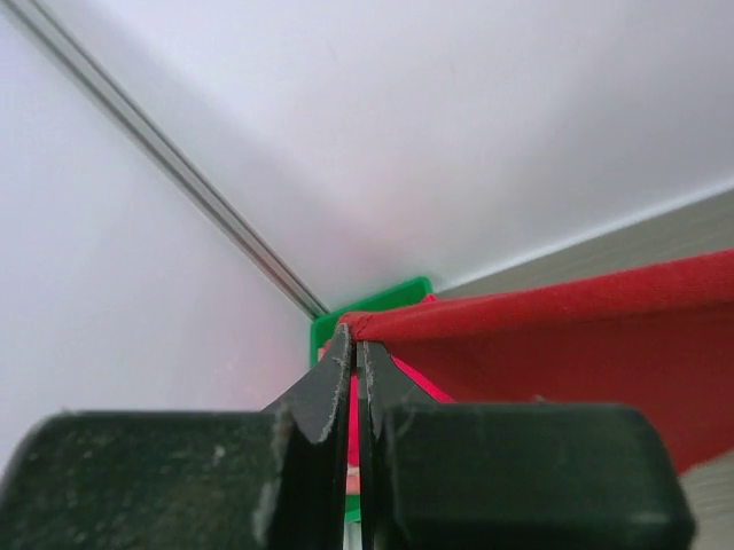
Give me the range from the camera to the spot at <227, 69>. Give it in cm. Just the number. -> 55.6
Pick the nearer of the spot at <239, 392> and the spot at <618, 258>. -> spot at <239, 392>
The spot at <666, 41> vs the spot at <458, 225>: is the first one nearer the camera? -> Yes
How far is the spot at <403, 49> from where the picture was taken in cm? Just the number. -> 55.4
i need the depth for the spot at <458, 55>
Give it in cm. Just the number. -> 56.2
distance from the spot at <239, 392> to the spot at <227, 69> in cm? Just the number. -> 41.4
